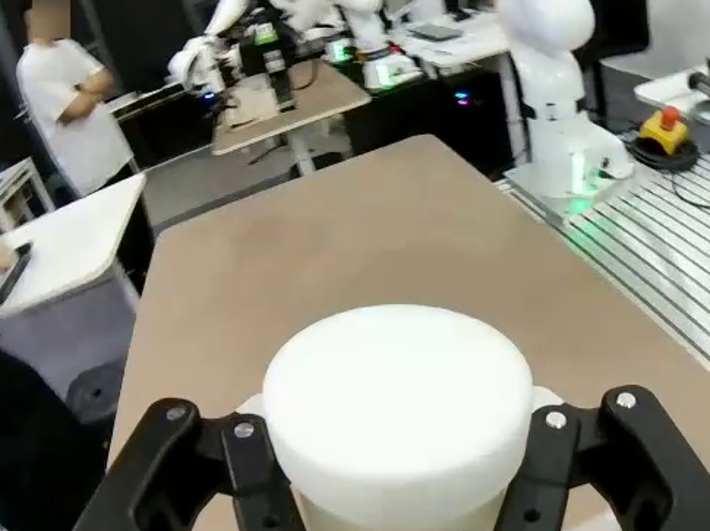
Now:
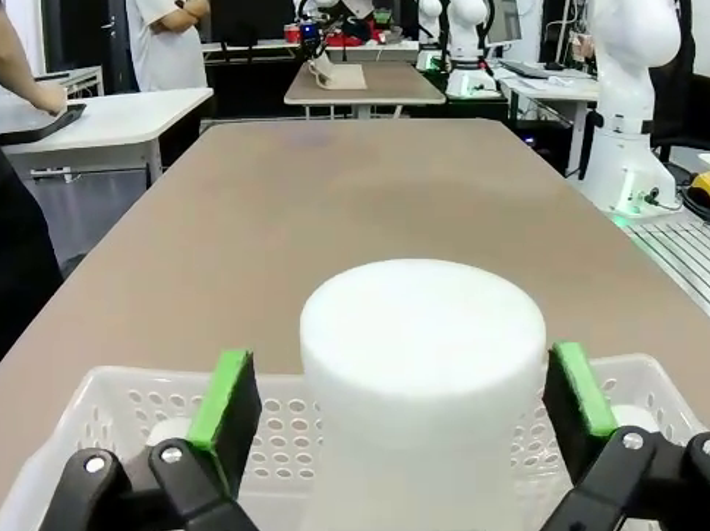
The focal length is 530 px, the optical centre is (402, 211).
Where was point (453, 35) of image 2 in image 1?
[356, 30]
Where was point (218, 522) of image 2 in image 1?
on the gripper
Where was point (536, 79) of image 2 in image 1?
[450, 40]
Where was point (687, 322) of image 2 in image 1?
[672, 372]
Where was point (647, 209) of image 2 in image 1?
[604, 183]
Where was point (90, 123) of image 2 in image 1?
[44, 262]
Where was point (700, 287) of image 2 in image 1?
[675, 259]
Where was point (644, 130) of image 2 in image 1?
[580, 109]
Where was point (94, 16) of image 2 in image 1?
[4, 108]
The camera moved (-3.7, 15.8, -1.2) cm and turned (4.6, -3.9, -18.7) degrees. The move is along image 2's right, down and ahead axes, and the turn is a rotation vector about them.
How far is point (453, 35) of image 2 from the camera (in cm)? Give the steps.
Match in image 1: (356, 30)
Lens distortion: too large to triangulate
Depth ≈ 200.1 cm
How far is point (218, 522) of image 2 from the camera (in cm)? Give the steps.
Match in image 1: it moves with the camera, so can't triangulate
Depth ≈ 7.6 cm
